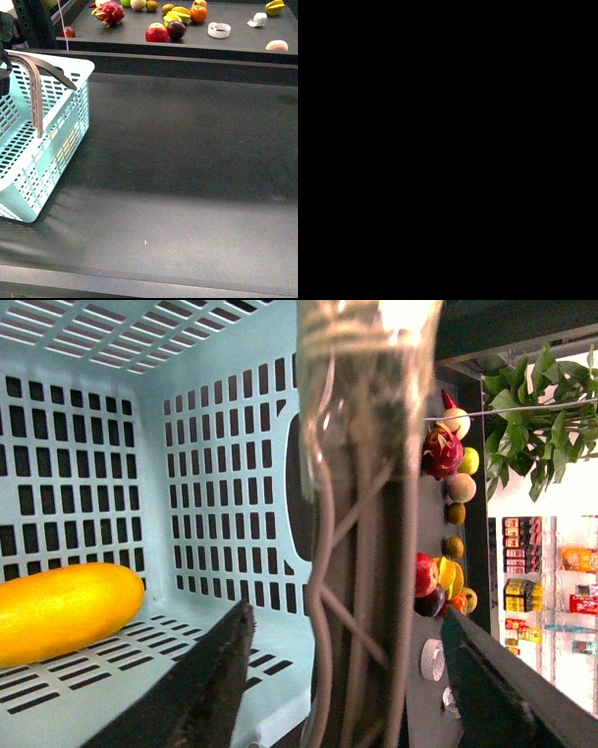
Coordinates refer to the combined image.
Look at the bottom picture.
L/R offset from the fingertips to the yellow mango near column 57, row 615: 7 inches to the left
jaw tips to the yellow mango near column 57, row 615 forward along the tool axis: 4 inches
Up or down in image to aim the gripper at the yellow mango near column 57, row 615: down
